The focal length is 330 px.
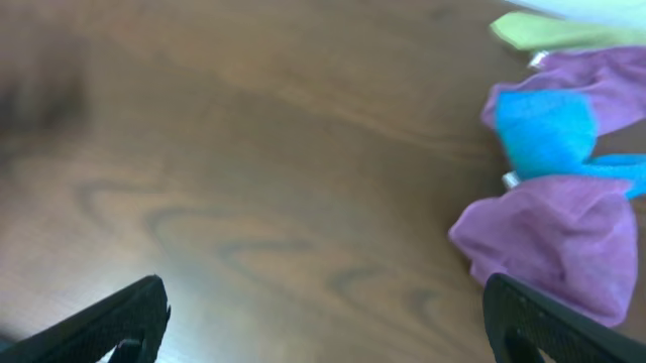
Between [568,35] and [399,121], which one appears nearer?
[399,121]

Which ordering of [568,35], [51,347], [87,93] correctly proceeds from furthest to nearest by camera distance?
1. [568,35]
2. [87,93]
3. [51,347]

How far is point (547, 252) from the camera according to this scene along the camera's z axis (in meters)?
0.380

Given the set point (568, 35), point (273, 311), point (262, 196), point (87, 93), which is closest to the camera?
point (273, 311)

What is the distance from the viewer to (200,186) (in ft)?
1.364

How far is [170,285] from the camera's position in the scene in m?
0.373

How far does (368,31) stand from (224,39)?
22.8cm

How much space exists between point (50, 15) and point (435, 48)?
23.53 inches

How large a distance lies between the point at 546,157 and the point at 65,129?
24.07 inches

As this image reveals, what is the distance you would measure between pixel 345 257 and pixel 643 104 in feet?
1.614

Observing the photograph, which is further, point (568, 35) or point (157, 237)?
point (568, 35)

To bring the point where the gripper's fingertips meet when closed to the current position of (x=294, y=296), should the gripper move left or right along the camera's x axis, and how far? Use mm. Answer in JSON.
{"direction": "left", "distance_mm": 29}

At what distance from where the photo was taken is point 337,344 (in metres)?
0.363

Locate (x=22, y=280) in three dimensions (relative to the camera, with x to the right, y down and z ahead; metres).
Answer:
(-0.333, 0.113, 0.364)

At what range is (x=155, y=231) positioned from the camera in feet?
1.287

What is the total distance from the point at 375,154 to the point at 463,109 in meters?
0.159

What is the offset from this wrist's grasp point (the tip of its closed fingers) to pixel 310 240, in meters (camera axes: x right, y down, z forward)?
(-0.012, 0.039, 0.307)

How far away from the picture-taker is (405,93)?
0.489 meters

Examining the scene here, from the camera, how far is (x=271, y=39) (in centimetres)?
50.8

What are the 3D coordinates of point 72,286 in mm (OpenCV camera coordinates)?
(-279, 120, 365)

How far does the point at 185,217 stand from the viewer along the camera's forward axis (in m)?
0.401

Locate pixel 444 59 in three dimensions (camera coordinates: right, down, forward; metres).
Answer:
(0.198, -0.191, 0.517)

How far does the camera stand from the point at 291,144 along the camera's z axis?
0.445 m

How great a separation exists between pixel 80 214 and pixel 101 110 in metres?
0.147

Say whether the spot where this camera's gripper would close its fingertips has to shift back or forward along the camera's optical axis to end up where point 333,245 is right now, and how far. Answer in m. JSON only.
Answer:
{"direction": "forward", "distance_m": 0.307}

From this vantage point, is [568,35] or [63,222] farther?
[568,35]

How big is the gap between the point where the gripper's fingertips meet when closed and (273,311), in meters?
0.303
